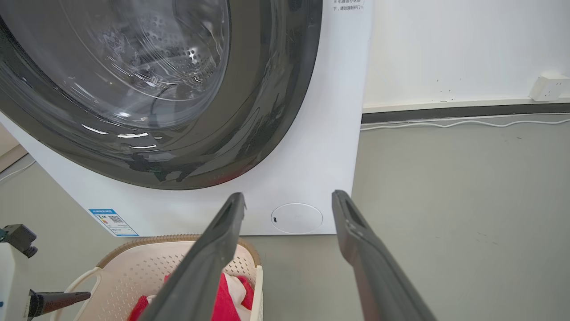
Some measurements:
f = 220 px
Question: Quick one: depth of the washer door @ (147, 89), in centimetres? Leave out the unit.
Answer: 32.1

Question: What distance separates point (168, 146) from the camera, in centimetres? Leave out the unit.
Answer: 33.4

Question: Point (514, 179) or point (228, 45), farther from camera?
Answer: point (514, 179)

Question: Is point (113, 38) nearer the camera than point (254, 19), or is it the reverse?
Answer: point (254, 19)

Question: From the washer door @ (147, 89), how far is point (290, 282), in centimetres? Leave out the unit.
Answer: 43.7

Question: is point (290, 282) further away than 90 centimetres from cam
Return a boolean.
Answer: False

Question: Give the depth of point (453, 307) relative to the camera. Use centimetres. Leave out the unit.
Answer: 38.5

